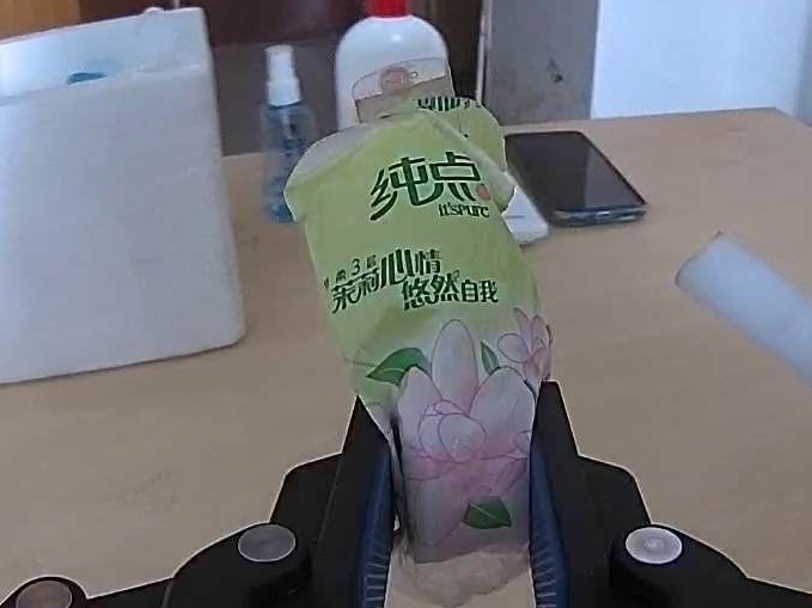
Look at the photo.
**Question:** Is this statement true or false: the grey foam tube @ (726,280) is not to the right of the green packet @ (434,312)?
1. true
2. false
**Answer:** 2

**Question:** Which of the grey foam tube or the green packet @ (434,312) could a straight wire from the camera reach only using the longer length?
1. the green packet
2. the grey foam tube
**Answer:** 2

**Question:** Would a gripper entering from the left border of the photo reach the grey foam tube sooner than one entering from the right border?
1. no
2. yes
**Answer:** 1

**Question:** If a torch held at the camera lights two identical objects, which ends up lit more strongly, the green packet @ (434,312) or the grey foam tube?
1. the green packet
2. the grey foam tube
**Answer:** 1

**Question:** Taking min over x of the image's centre point and the white foam box @ (68,209), which would be picked, the object or the centre?
1. the centre
2. the object
**Answer:** 2

